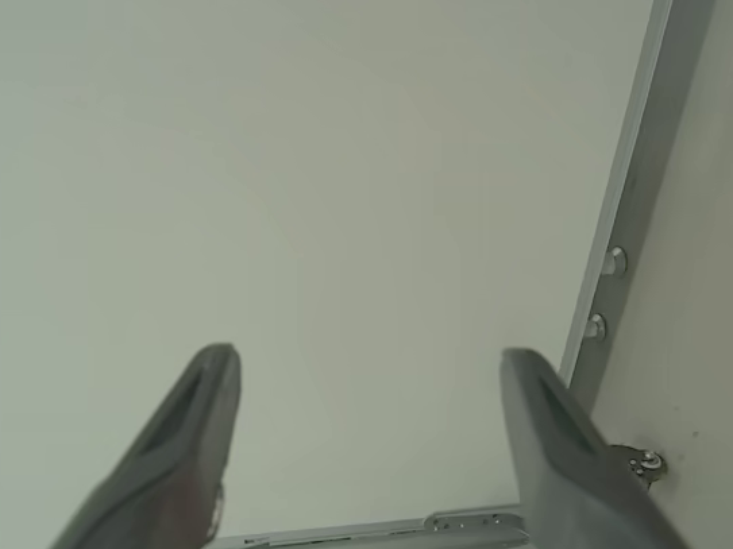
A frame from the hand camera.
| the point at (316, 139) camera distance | 66.4 centimetres |
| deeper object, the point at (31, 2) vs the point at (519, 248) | the point at (519, 248) |
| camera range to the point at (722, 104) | 68.0 centimetres |
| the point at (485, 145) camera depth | 69.9 centimetres |
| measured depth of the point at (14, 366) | 72.0 centimetres |
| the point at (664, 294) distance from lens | 77.8 centimetres |
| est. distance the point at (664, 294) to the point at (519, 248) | 17.9 centimetres |
